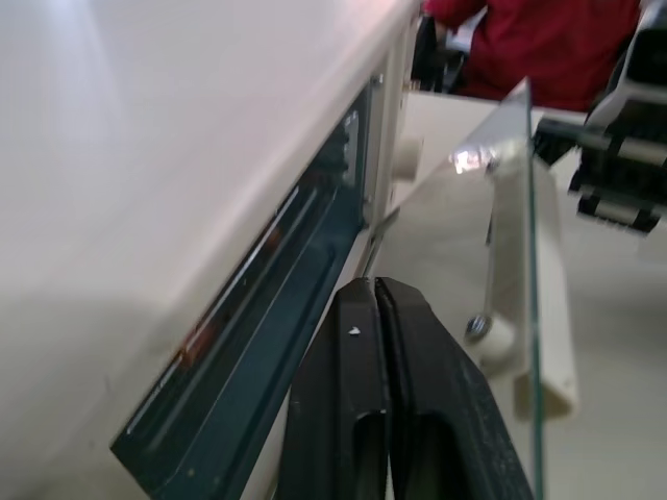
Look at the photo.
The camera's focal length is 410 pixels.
If you measured straight from the surface at (626, 104) to the surface at (354, 270) with a ruler, what would you get in meters? Reply in plain English.
=> Just about 0.173 meters.
If you measured straight from the surface at (483, 383) to the surface at (473, 39) with a ruler, what would you get in meters? Reply in plain English.
=> Just about 1.111 meters.
If you measured straight from the surface at (245, 157) to the surface at (374, 244) with a ruler, what would you get in meters? Reply in plain English.
=> Just about 0.213 meters.
From where the camera sits, does the surface at (374, 244) lie nearer than the surface at (243, 445)?
=> no
Depth to the surface at (626, 104), please. (Unit: meters) Reply in plain English.
=> Maybe 0.183 meters.
what is distance of the surface at (473, 39) to the camera
(Unit: meters) Reply in plain English.
=> The depth is 0.986 meters.
From where this photo was taken, how far away is the surface at (354, 270) in meters? Reply in plain English.
=> The camera is 0.283 meters from the surface at (354, 270).
